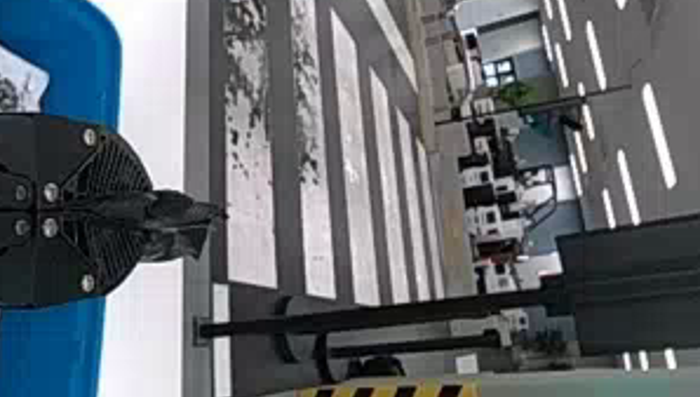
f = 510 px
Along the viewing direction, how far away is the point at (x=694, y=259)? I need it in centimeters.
133.5 centimeters
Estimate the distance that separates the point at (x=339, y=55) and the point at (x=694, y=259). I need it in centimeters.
300.8 centimeters
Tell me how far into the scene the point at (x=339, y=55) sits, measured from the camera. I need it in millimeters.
3906 millimeters
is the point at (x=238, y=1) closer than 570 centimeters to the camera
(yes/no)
yes
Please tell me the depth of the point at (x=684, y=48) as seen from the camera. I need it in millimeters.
4973 millimeters
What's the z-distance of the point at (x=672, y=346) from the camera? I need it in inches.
54.8 inches
